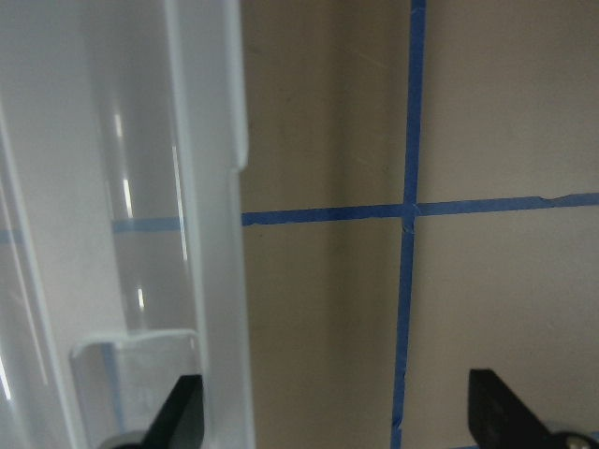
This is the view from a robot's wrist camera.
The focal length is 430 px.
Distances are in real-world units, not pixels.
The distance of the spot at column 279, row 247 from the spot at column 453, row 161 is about 14.4 centimeters.
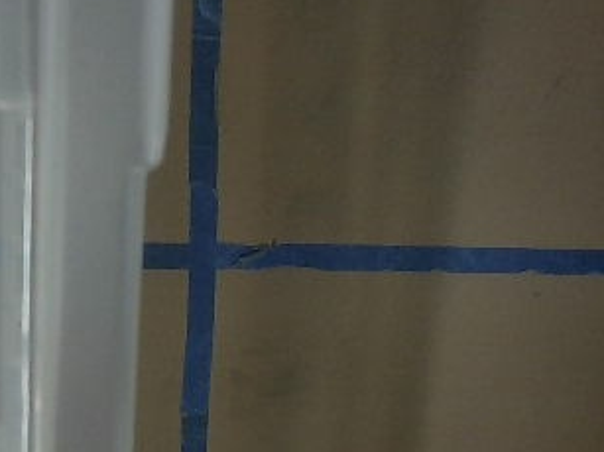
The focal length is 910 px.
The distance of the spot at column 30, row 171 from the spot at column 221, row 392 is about 10.8 centimeters.
